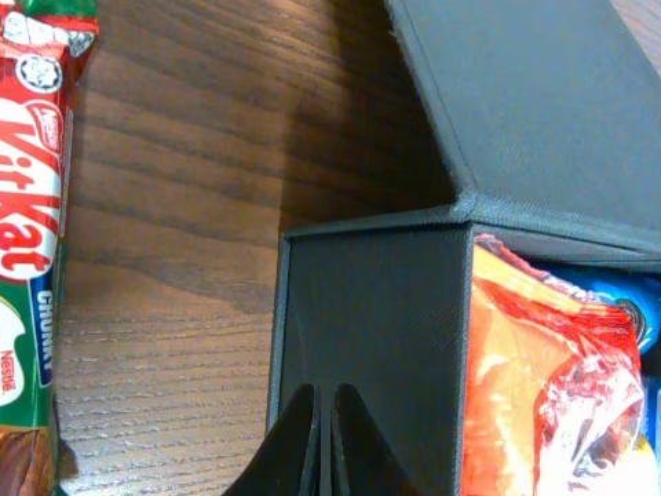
**Question:** Is the spot at (39,95) at less than 40mm from the camera? Return a boolean.
**Answer:** false

**Question:** What is the depth value of the spot at (141,274)? Roughly is fine.
**Answer:** around 133mm

**Question:** For this image, determine the depth of the spot at (338,284). Roughly is fine.
**Answer:** around 131mm

**Question:** Estimate depth: the spot at (357,287). Roughly is fine.
**Answer:** around 124mm

**Question:** How far away does the spot at (36,302) sit from the point where this was shot? Roughly is fine.
**Answer:** around 101mm

**Question:** How far are the spot at (141,274) and the spot at (338,284) from each other? Roughly is fine.
**Answer:** around 59mm

